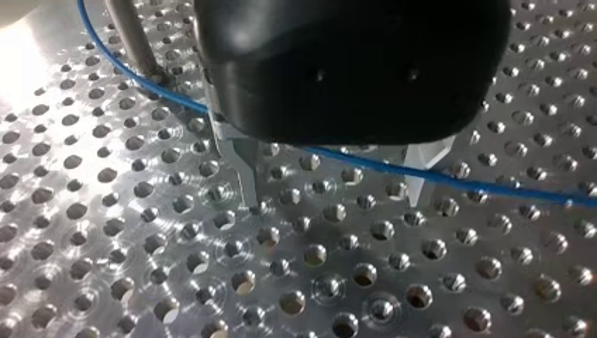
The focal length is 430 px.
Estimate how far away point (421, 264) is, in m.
0.160
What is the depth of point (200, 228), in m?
0.175
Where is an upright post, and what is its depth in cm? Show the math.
Position in the image: (133, 38)
Endpoints: (124, 44), (145, 35)
Size in the image = √((145 − 124)² + (44 − 35)²) = 23 px
Physical size ≈ 1.0 cm
Depth = focal length × physical size ÷ size in the image = 430 × 1.0 ÷ 23 = 18.7 cm
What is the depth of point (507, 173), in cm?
18.0
